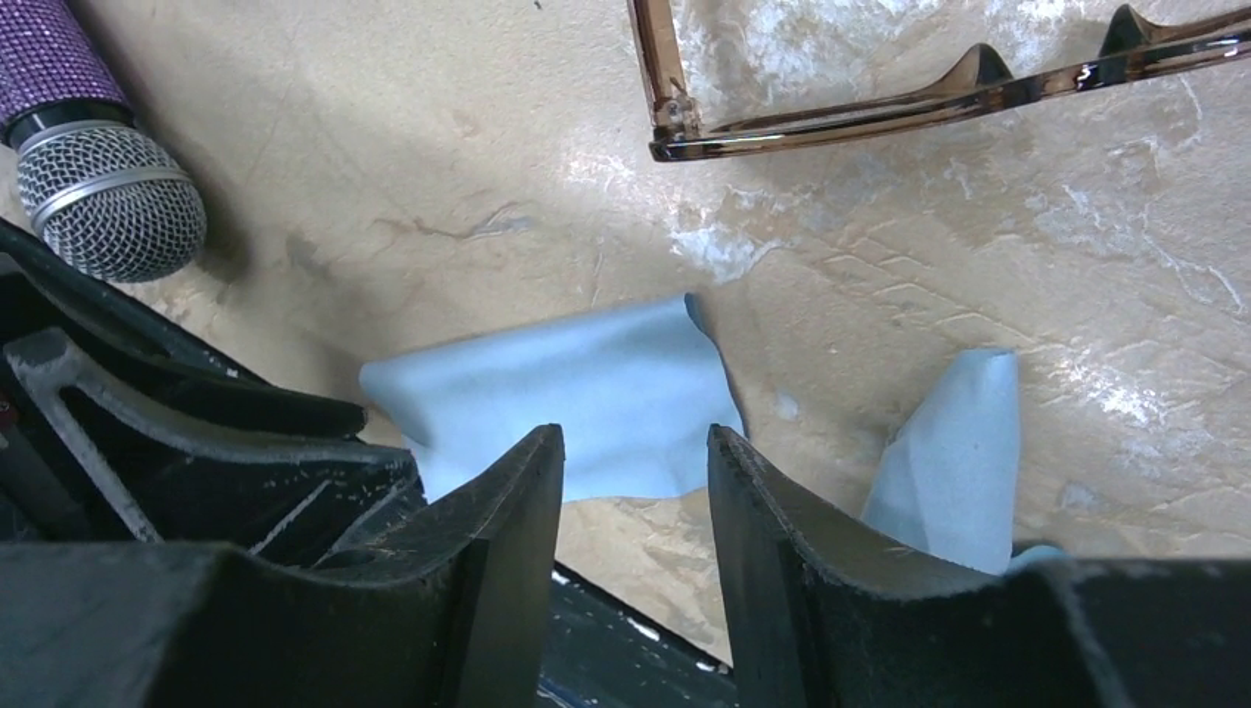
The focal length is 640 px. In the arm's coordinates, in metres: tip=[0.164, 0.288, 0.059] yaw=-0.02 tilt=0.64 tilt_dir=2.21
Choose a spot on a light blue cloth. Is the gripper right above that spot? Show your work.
Light blue cloth: pixel (940, 505)
Spot straight below the gripper: (701, 402)
Error right in the picture ≈ 0.066 m
Error up in the picture ≈ -0.004 m
Picture right, in the arm's axes = (cos(yaw), sin(yaw)) = (cos(-0.02), sin(-0.02)) = (1.000, -0.020)
Picture up, in the arm's axes = (-sin(yaw), cos(yaw)) = (0.020, 1.000)
Move = error right × picture right + error up × picture up = 0.066 × (1.000, -0.020) + (-0.004) × (0.020, 1.000) = (0.066, -0.005) m
New position = tip + move = (0.164, 0.288) + (0.066, -0.005) = (0.230, 0.283) m
Distance to move = √(0.066² + (-0.005)²) = 0.066 m
Lined up (within 0.02 m)? 0.066 ≥ 0.02, so no
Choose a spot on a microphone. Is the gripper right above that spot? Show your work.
Microphone: pixel (111, 198)
Spot straight below the gripper: (701, 402)
Error right in the picture ≈ -0.194 m
Error up in the picture ≈ 0.056 m
Picture right, in the arm's axes = (cos(yaw), sin(yaw)) = (cos(-0.02), sin(-0.02)) = (1.000, -0.020)
Picture up, in the arm's axes = (-sin(yaw), cos(yaw)) = (0.020, 1.000)
Move = error right × picture right + error up × picture up = -0.194 × (1.000, -0.020) + 0.056 × (0.020, 1.000) = (-0.193, 0.060) m
New position = tip + move = (0.164, 0.288) + (-0.193, 0.060) = (-0.029, 0.348) m
Distance to move = √((-0.193)² + 0.060²) = 0.202 m
Lined up (within 0.02 m)? 0.202 ≥ 0.02, so no
